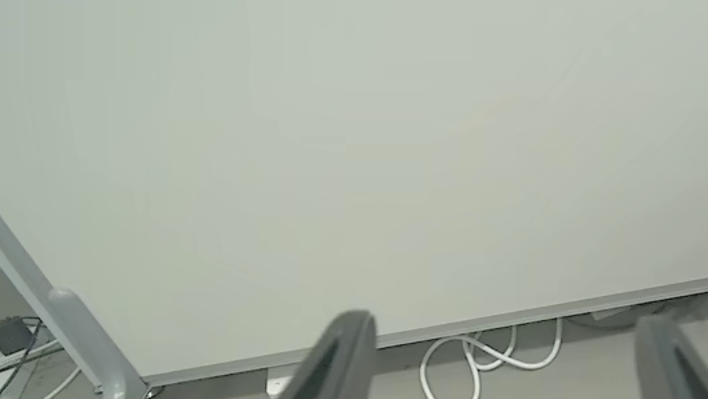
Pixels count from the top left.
**Question:** Range to pixel x=256, y=342? In inches, please. No need to be exact.
**Answer:** 36 inches

**Question:** Figure out whether pixel x=643, y=129 or pixel x=62, y=291 is nearer the camera.
**Answer:** pixel x=643, y=129

**Question:** Is pixel x=432, y=8 further back in the scene than pixel x=367, y=170?
**Answer:** no

**Question:** Tell me the distance from the camera to pixel x=503, y=176. In inches, please. No need to be exact.
**Answer:** 28 inches

